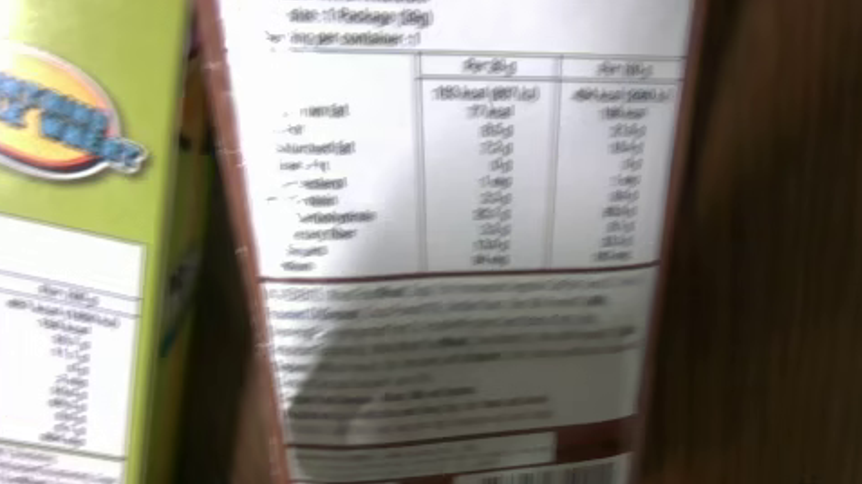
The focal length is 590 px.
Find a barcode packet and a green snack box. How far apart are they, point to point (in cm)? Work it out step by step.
Barcode packet: pixel (454, 114), depth ≈ 8.9 cm
Green snack box: pixel (64, 179), depth ≈ 8.8 cm
Offset across the image ≈ 6.0 cm
Depth offset = 8.9 - 8.8 = 0.1 cm
Straight-line distance = √(offset across the image² + depth offset²) = √(6.0² + 0.1²) = 6.0 cm
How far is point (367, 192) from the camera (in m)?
0.091
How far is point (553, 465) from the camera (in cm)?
12.2
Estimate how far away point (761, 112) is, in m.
0.125
